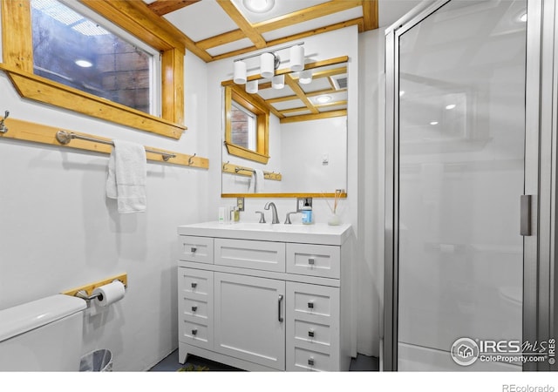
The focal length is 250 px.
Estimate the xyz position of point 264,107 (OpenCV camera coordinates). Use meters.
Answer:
(-0.11, -0.68, 1.95)

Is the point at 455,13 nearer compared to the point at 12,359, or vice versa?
the point at 12,359

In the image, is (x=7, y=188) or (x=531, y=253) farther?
(x=7, y=188)

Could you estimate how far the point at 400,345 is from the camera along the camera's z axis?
1.42 meters

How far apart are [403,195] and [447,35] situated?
2.77 ft

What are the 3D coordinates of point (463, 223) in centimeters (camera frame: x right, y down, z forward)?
(99, 15, 137)

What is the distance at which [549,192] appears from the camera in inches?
28.9

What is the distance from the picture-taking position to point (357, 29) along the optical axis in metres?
1.71

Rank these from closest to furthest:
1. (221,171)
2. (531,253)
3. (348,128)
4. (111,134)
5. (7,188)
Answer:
(531,253), (7,188), (111,134), (348,128), (221,171)

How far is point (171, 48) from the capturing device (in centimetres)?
182

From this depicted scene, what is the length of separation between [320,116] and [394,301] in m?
1.24

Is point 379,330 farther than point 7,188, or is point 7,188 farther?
point 379,330

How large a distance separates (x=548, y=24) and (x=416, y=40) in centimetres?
71

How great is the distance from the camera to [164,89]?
1.85 metres

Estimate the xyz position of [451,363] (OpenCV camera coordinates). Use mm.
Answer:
(940, 917, 1393)

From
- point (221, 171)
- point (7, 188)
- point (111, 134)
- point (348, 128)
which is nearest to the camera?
point (7, 188)

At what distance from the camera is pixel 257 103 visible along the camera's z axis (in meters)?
1.98

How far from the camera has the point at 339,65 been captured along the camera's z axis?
172 centimetres

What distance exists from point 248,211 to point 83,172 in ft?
3.49

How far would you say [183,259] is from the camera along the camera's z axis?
1612mm

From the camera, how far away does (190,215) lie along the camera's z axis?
78.1 inches

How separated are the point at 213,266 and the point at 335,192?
918 millimetres

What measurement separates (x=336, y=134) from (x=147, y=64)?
1.43 meters
